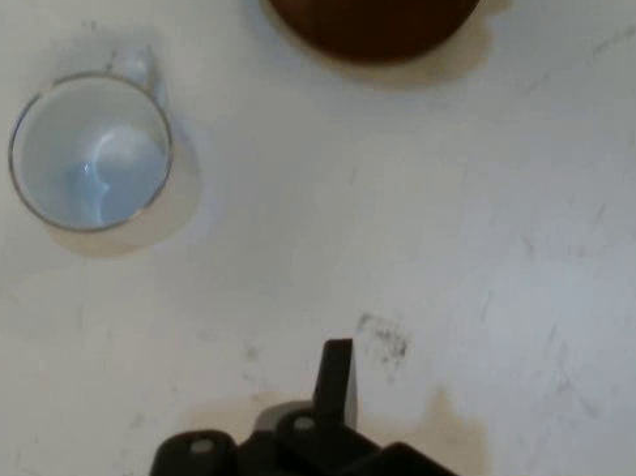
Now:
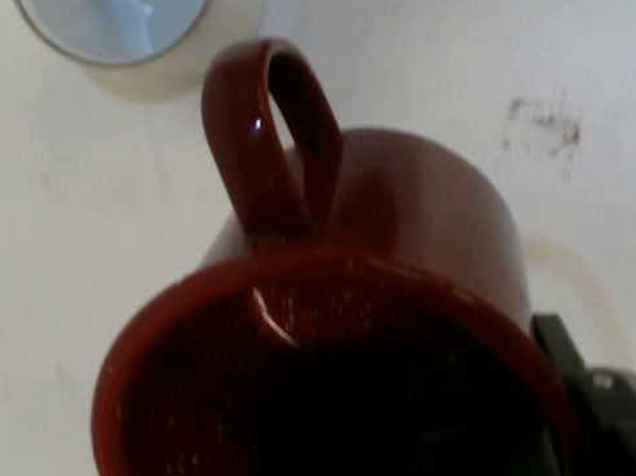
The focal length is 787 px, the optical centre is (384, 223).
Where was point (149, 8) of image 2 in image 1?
[107, 186]
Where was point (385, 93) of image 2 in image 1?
[271, 288]
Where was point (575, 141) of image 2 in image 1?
[402, 354]
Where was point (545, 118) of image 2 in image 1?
[383, 332]
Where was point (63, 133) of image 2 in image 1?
[9, 266]
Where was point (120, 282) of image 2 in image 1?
[19, 395]
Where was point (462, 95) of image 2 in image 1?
[327, 302]
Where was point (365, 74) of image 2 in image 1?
[258, 271]
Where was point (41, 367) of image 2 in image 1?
out of view
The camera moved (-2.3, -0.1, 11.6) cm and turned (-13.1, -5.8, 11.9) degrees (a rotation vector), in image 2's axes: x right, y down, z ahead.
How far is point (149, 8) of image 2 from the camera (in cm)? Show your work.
In image 1: (107, 186)
Lens distortion: small
Without the rotation = (107, 186) rotated by (13.1, 5.8, -11.9) degrees = (167, 56)
Parallax in y = 56 − 8 = 48 px
Pixels from centre = 56 − 223 = -167 px
Depth = (focal length × move down − pixels from centre × move ahead) / parallax = (787 × (-0.1) − (-167) × 11.6) / 48 = (-78.7 − (-1937.2)) / 48 = 1858.5 / 48 = 38.7 cm
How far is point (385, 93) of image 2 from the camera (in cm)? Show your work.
In image 1: (271, 288)
Lens distortion: small
Without the rotation = (271, 288) rotated by (13.1, 5.8, -11.9) degrees = (348, 122)
Parallax in x = 348 − 385 = -37 px
Pixels from centre = 348 − 384 = -36 px
Depth = (focal length × move right − pixels from centre × move ahead) / parallax = (787 × (-2.3) − (-36) × 11.6) / (-37) = (-1810.1 − (-417.6)) / (-37) = -1392.5 / (-37) = 37.6 cm
